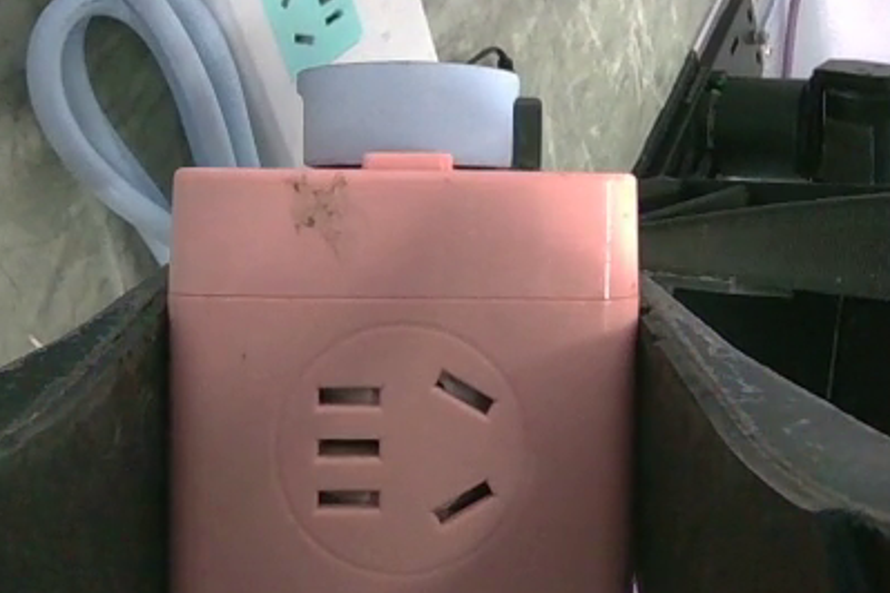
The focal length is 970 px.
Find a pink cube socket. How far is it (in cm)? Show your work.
Position in the image: (402, 290)
Edges: (172, 396), (630, 396)
Span in pixels = 630 - 172 = 458 px
Actual span ≈ 5.5 cm
Depth = focal length · actual span / span in pixels = 970 · 5.5 / 458 = 11.6 cm
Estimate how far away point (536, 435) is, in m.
0.116
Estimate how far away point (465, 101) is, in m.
0.130
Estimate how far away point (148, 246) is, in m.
0.265
